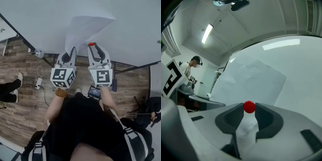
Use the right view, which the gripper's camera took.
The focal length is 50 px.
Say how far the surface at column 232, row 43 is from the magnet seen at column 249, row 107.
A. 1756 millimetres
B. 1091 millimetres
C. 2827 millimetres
C. 2827 millimetres

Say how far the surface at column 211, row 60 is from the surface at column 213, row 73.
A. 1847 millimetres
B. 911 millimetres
B. 911 millimetres

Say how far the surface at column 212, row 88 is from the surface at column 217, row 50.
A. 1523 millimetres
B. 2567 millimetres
B. 2567 millimetres

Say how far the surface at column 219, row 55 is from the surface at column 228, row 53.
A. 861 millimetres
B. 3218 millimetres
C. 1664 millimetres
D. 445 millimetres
A. 861 millimetres

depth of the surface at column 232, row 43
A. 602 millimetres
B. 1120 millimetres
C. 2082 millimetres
C. 2082 millimetres

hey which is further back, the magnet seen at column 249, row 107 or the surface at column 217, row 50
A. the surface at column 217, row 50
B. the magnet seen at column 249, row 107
A. the surface at column 217, row 50

